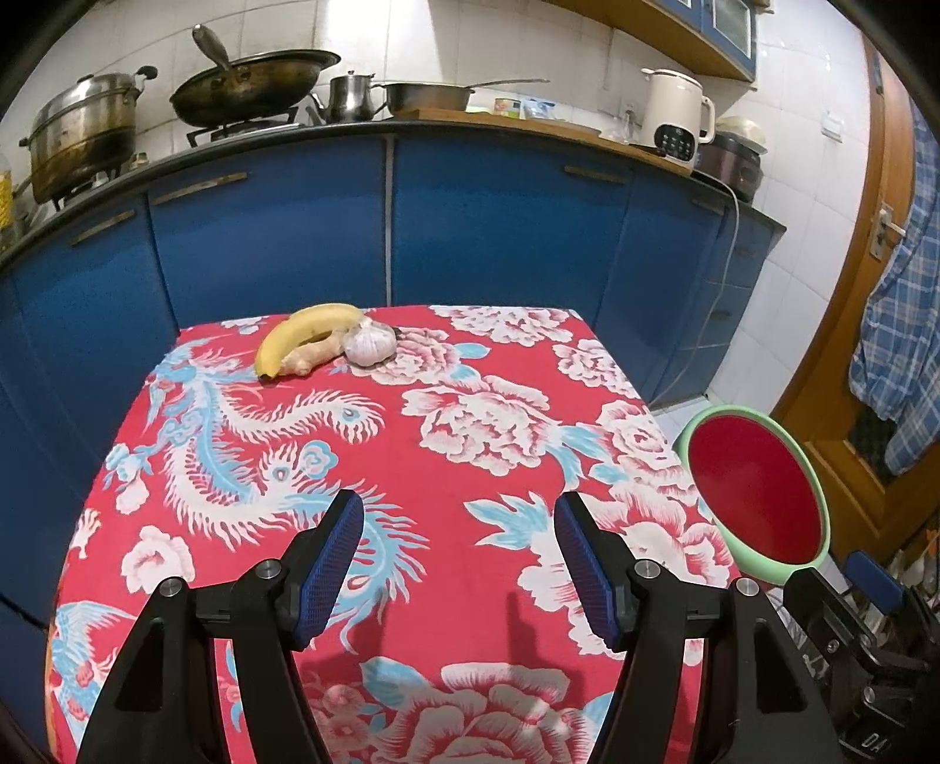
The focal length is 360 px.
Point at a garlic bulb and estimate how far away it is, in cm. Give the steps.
Position in the image: (368, 347)
Endpoints: (350, 362), (390, 327)
Size in the image = √((390 - 350)² + (362 - 327)²) = 53 px
True size ≈ 5.4 cm
Depth = focal length × true size / size in the image = 360 × 5.4 / 53 = 36.7 cm
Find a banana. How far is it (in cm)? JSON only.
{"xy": [300, 332], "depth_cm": 36.0}
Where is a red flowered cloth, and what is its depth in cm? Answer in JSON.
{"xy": [470, 412], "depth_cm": 32.1}
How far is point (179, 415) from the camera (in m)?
0.283
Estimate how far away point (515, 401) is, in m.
0.336
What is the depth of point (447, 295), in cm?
62.5
